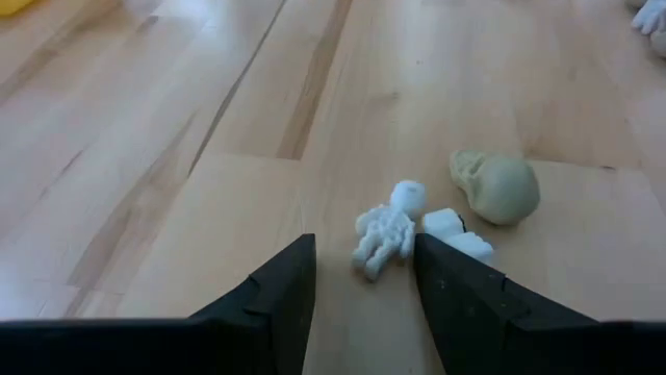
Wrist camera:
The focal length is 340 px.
hey, could you tell me where the tiny white skeleton decoration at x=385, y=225 is compared to the gripper's fingertips? i'd like x, y, z in inches, with the camera's axes being x right, y down, z forward.

0.2, -0.3, 0.0

Assuming the axes x right, y down, z forward, what is the location of the pale grey-green skull in inches relative to the camera?

2.0, -0.2, 4.2

